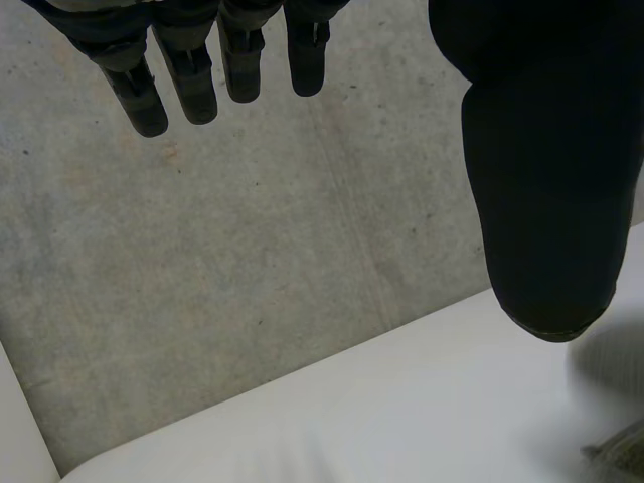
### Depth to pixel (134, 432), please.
Approximately 61.7cm

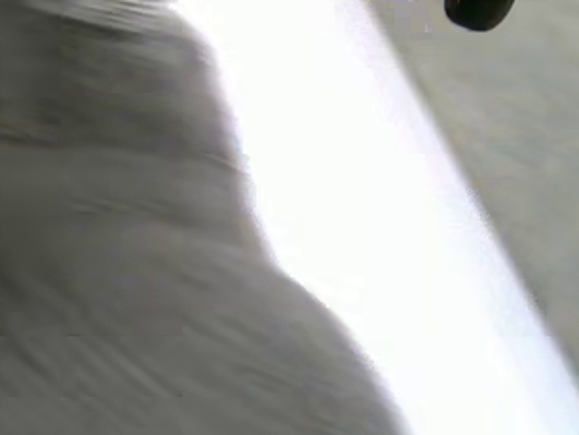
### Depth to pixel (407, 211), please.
Approximately 50.9cm

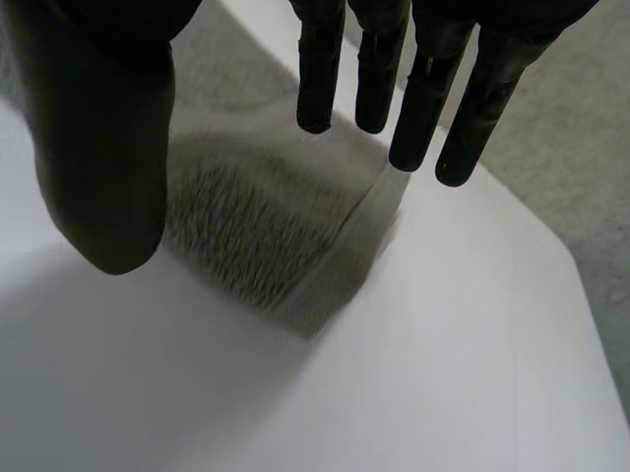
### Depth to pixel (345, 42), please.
Approximately 59.2cm

